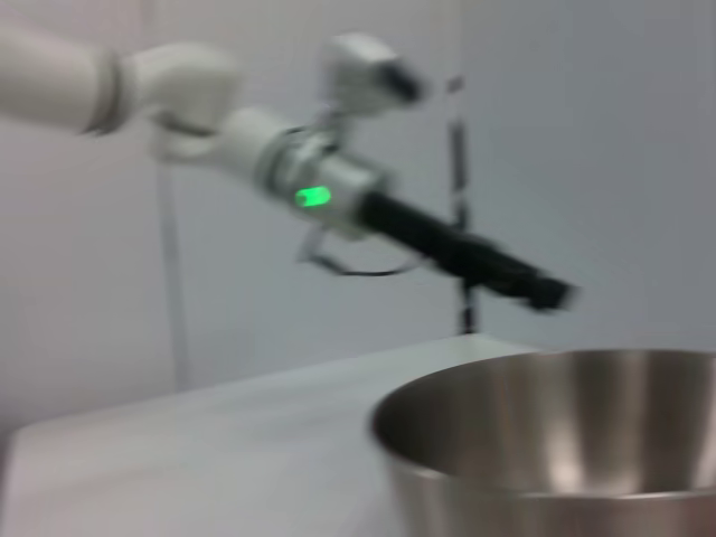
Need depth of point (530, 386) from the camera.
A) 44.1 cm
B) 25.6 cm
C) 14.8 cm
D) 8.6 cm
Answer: A
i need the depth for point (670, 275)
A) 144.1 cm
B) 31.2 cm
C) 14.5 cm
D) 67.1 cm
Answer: D
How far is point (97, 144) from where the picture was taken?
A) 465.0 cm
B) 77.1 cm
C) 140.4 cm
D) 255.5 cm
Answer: B
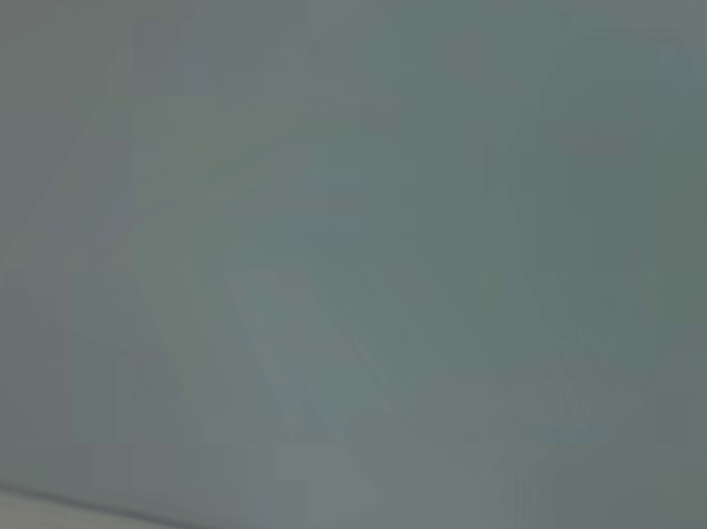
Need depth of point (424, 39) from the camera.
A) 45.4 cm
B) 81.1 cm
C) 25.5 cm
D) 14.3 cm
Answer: A
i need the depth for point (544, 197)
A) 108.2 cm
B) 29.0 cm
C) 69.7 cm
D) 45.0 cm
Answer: D
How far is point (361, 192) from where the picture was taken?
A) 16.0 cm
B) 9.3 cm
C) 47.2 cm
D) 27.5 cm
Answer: C
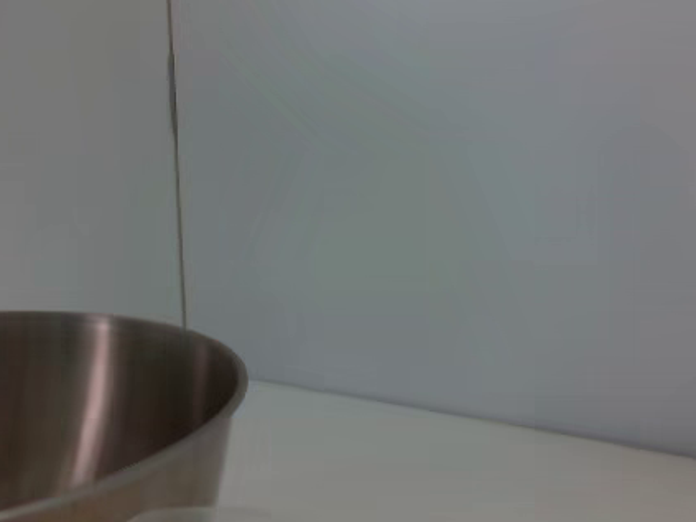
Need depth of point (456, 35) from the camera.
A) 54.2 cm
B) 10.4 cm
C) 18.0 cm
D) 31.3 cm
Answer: A
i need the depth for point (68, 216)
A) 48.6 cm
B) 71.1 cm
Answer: B
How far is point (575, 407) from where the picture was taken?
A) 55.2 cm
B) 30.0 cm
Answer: A
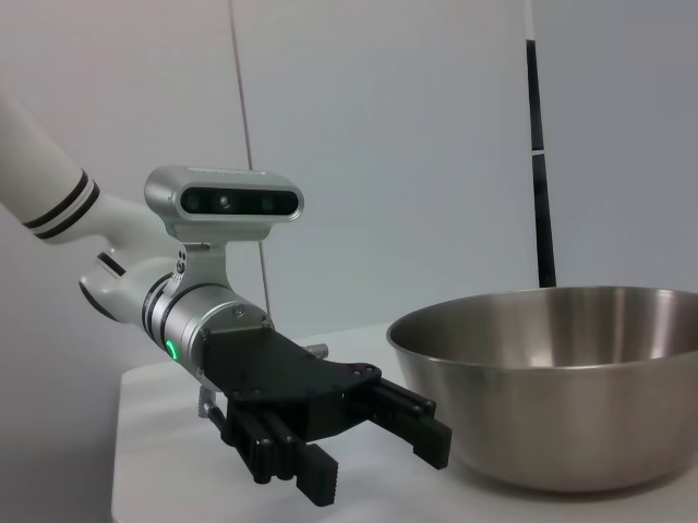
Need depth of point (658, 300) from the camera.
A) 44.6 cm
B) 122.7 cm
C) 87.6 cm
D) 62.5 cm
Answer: A
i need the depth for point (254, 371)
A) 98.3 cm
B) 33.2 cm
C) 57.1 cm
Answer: B
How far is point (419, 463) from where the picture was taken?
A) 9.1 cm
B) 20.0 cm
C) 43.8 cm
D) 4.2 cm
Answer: C
